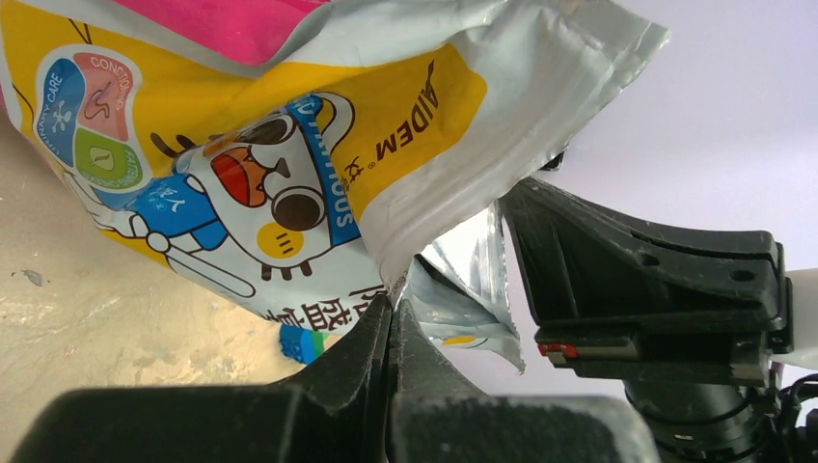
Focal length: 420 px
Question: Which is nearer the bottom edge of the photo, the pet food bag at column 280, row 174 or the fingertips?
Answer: The fingertips are nearer the bottom of the photo than the pet food bag at column 280, row 174.

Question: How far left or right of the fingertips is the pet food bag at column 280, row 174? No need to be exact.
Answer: The lateral offset of the pet food bag at column 280, row 174 from the gripper fingertips is 0.05 m left.

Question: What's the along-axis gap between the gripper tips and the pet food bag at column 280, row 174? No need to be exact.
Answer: Only counting the approach direction, the pet food bag at column 280, row 174 is forward of the fingertip plane by 0.07 m.

